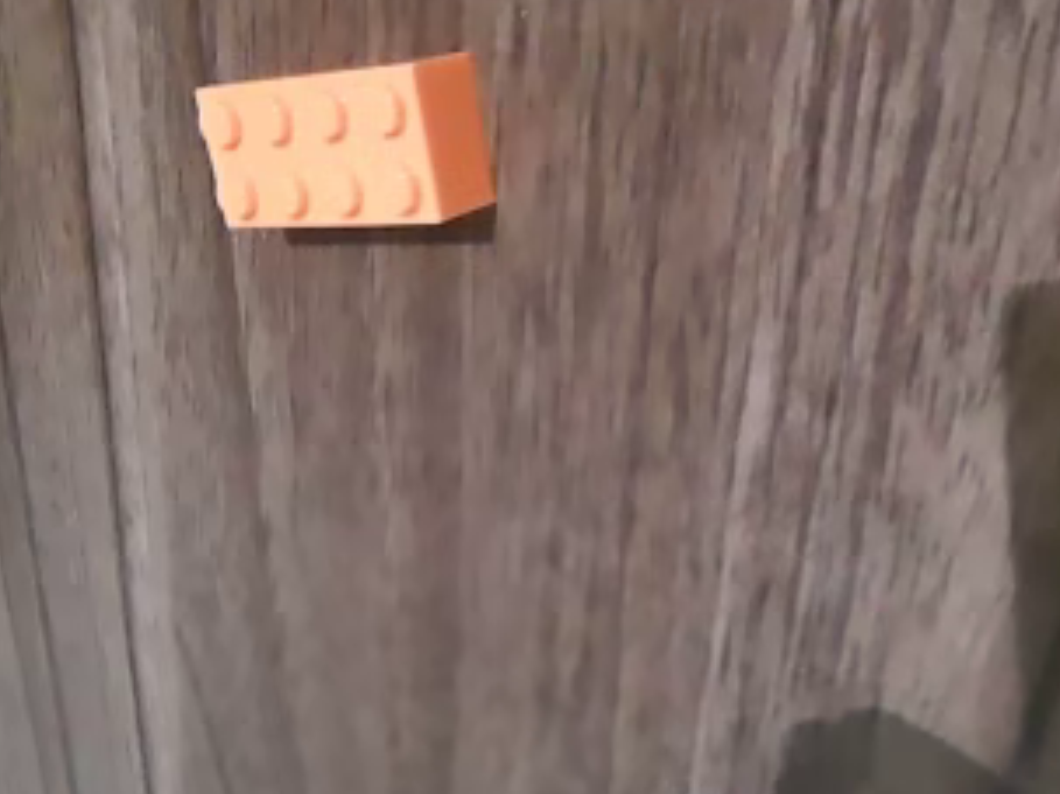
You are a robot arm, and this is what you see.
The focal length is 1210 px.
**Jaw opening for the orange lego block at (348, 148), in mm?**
17 mm

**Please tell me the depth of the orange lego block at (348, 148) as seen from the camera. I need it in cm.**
13.8 cm

